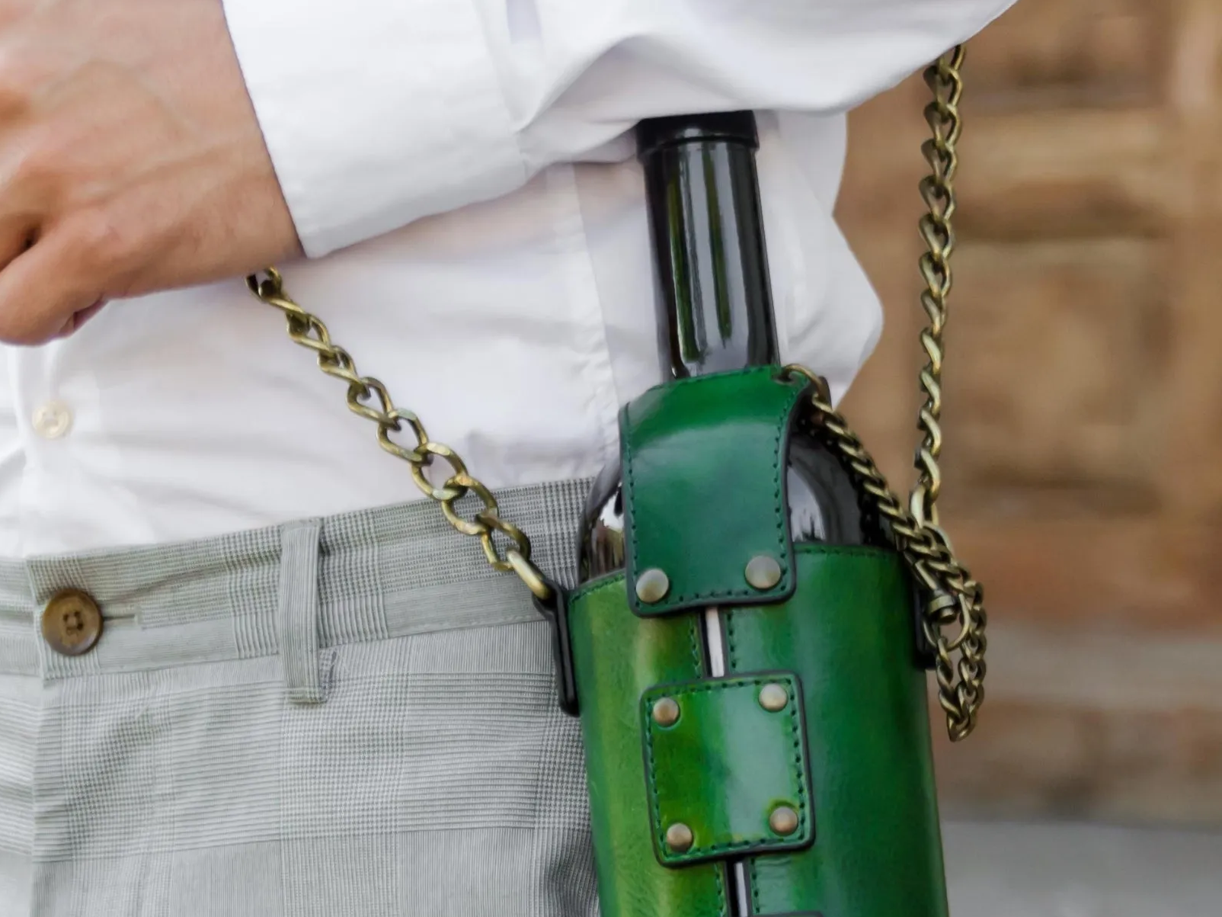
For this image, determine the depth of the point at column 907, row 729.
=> 0.699 metres
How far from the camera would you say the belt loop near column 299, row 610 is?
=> 0.737 metres
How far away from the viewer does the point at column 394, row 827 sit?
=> 0.729 metres
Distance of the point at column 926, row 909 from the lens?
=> 0.693 metres
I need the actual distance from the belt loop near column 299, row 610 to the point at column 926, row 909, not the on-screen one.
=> 0.175 metres
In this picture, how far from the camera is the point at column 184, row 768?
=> 0.751 metres
